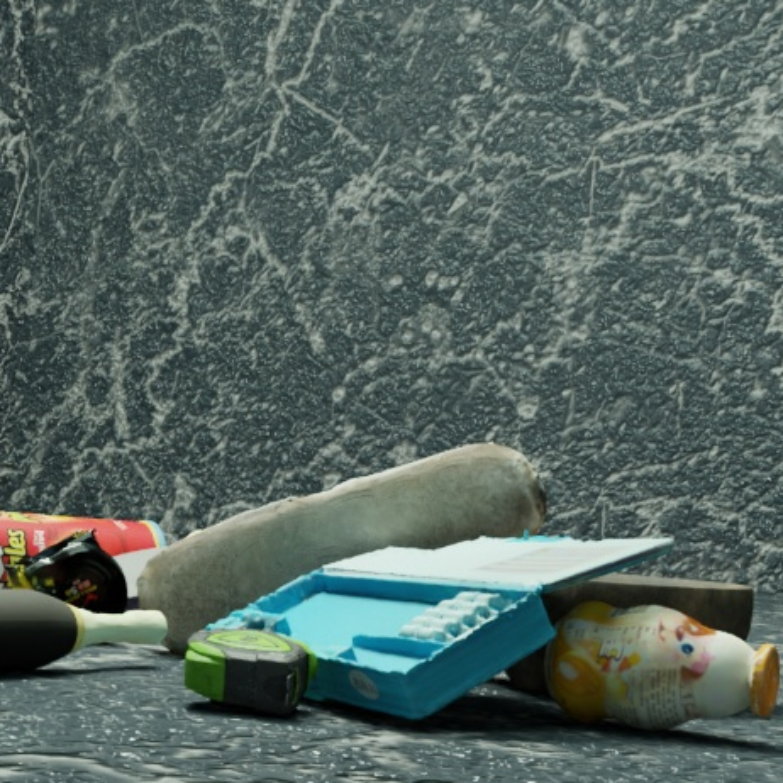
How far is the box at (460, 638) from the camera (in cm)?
84.8
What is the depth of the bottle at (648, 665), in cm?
77.6
